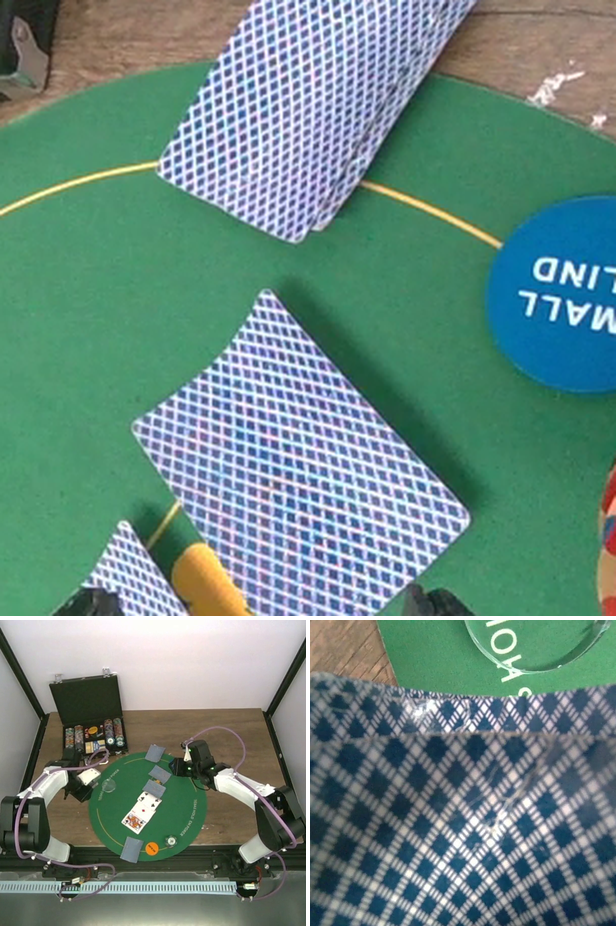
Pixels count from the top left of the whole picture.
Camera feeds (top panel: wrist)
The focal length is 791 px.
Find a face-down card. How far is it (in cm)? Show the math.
Location: (295, 495)
Edge pixels: (190, 382), (387, 600)
Size in the image = sqrt((387 - 190)^2 + (600 - 382)^2) = 294 px
Actual size: about 8.4 cm
Depth = focal length * actual size / size in the image = 791 * 8.4 / 294 = 22.6 cm
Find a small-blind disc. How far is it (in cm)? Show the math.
Location: (592, 295)
Edge pixels: (595, 196), (595, 393)
Size in the image = 393 - 196 = 197 px
Actual size: about 4.9 cm
Depth = focal length * actual size / size in the image = 791 * 4.9 / 197 = 19.7 cm
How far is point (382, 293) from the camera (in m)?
0.217
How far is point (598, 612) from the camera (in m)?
0.174
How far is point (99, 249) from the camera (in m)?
0.270
